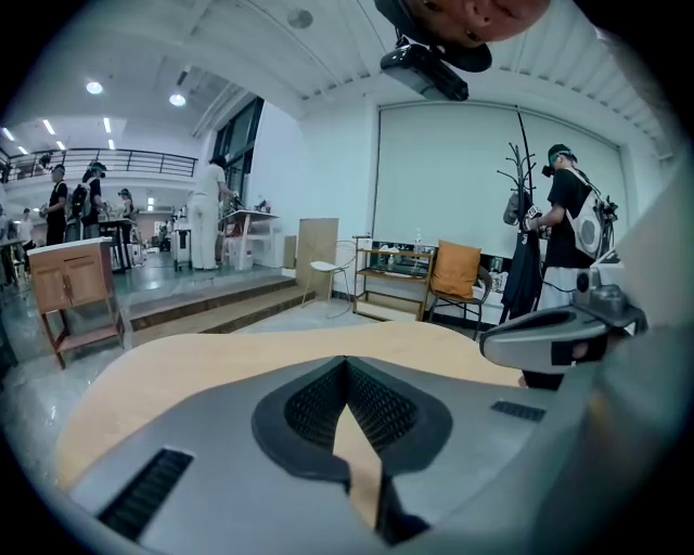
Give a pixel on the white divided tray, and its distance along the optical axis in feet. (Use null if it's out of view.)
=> null
Quick one: depth of the orange cushion? In feet, please. (Use null if it's out of view.)
=> 4.0 feet
